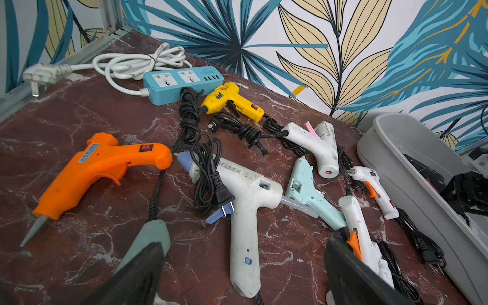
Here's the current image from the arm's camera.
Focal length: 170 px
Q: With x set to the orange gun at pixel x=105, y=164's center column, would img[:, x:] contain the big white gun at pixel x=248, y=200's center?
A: yes
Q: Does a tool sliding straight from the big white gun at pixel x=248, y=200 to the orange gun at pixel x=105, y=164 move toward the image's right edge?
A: no
